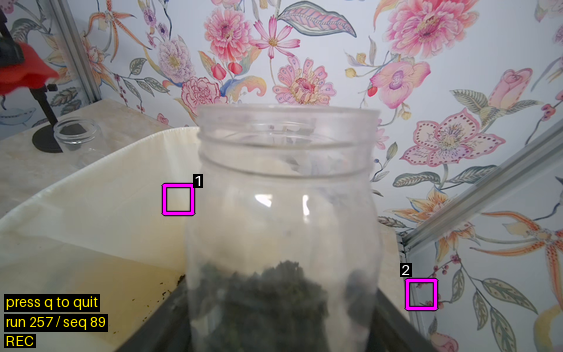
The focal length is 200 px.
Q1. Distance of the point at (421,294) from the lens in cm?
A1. 55.6

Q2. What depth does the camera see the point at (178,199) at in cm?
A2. 29.7

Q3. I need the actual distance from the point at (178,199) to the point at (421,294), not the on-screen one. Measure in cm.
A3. 68.2

